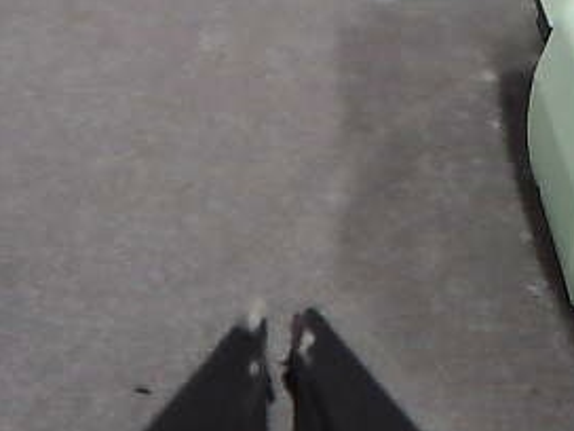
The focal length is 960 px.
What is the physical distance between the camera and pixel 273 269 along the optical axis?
0.30 m

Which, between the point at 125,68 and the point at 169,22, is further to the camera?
the point at 169,22

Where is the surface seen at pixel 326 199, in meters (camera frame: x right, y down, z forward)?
(0.014, -0.006, 0.335)

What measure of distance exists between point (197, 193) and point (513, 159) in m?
0.13

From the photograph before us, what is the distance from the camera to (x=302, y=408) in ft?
0.35

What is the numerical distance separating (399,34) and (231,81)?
9.4 cm

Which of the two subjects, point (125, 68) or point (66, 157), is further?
point (125, 68)

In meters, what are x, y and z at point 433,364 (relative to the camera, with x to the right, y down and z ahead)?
(0.042, 0.043, 0.283)

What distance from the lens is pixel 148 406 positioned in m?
0.26

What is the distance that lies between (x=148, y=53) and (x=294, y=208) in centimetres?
10.9

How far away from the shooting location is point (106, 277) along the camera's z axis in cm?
29.1

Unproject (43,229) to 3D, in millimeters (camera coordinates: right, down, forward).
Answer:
(-77, 4, 304)

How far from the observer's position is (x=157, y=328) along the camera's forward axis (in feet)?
0.92

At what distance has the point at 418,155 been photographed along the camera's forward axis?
362 mm

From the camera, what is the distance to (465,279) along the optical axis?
313 mm

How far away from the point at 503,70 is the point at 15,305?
0.24 m

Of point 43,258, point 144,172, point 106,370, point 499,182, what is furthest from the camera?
point 499,182

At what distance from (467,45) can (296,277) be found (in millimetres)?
183

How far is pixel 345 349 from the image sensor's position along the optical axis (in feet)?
0.35

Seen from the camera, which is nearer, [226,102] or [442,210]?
[442,210]

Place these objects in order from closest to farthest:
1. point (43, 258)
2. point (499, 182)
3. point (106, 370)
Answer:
point (106, 370), point (43, 258), point (499, 182)

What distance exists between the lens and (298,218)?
0.32 metres

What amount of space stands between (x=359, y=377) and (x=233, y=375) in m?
0.01
